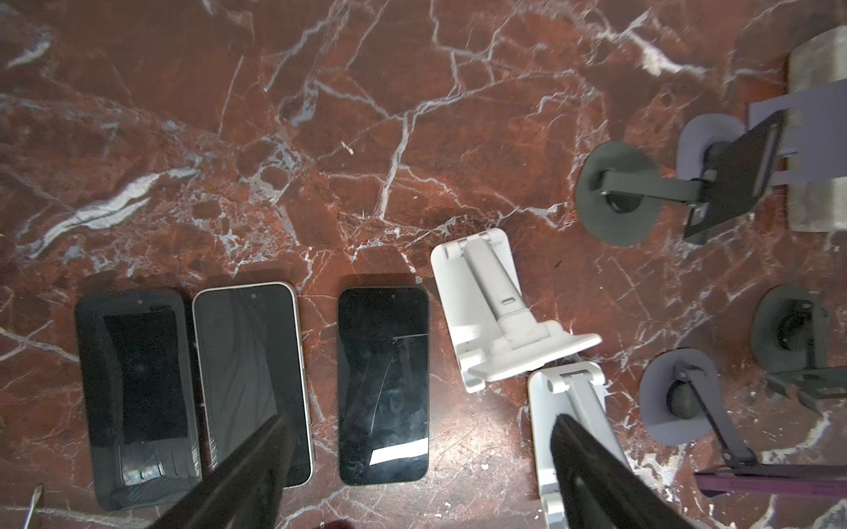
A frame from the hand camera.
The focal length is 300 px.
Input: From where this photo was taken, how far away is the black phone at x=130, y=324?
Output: Approximately 21 centimetres.
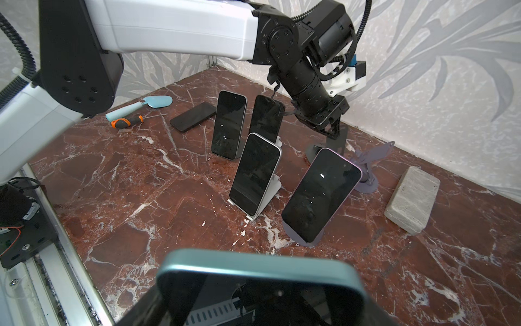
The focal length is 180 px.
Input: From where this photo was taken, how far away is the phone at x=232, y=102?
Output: Approximately 42 centimetres.
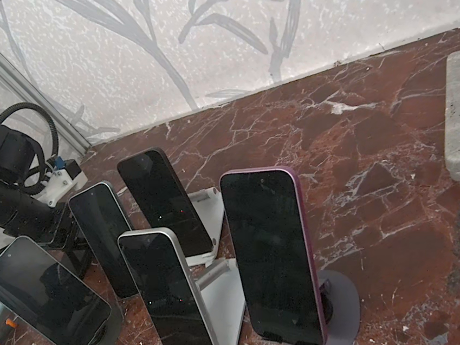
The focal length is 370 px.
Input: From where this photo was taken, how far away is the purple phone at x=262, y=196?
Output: Approximately 29 centimetres.
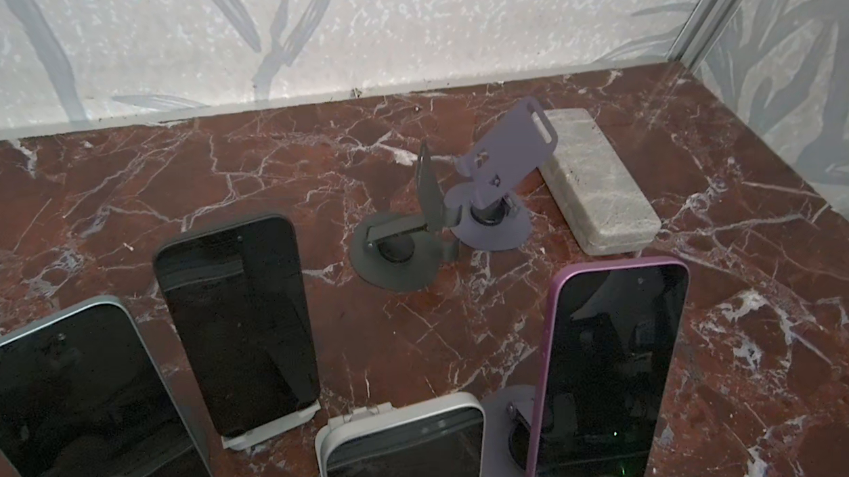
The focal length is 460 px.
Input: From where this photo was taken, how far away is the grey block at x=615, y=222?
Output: Approximately 41 centimetres.
